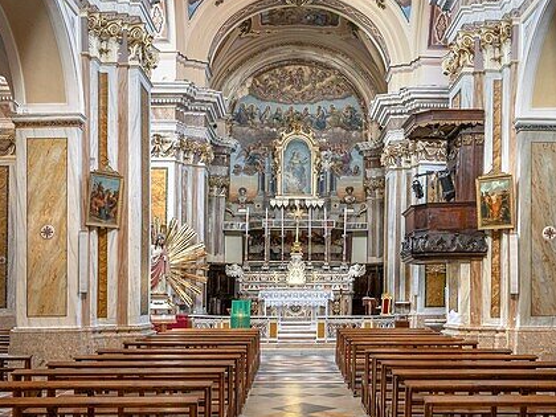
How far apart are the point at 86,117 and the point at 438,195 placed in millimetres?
7847

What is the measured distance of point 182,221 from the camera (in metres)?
24.6

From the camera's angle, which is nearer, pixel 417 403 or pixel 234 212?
pixel 417 403

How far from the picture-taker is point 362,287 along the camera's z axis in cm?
3185

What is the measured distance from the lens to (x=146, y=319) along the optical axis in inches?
573

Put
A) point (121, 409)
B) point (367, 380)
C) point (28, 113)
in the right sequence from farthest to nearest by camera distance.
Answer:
point (28, 113) > point (367, 380) > point (121, 409)

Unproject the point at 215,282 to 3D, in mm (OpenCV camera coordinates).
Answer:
(-2260, 2627, 31561)

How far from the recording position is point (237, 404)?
28.1ft

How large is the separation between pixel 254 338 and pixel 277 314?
14438 mm

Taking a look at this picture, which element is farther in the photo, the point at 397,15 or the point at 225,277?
the point at 225,277

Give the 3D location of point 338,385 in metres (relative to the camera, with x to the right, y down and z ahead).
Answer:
(0.79, 2.31, 11.59)

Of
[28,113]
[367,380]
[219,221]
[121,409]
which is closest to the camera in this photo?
[121,409]

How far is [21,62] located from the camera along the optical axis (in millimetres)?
12021

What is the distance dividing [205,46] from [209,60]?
51 centimetres

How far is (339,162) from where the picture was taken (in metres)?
33.8

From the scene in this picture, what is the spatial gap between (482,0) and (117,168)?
254 inches

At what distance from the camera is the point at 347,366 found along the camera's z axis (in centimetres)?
1194

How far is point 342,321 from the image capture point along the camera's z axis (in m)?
24.3

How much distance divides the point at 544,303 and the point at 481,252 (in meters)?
1.30

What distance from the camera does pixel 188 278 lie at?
1976cm

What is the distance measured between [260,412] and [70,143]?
501 cm

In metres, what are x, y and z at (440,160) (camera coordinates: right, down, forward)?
(4.25, -1.27, 22.80)
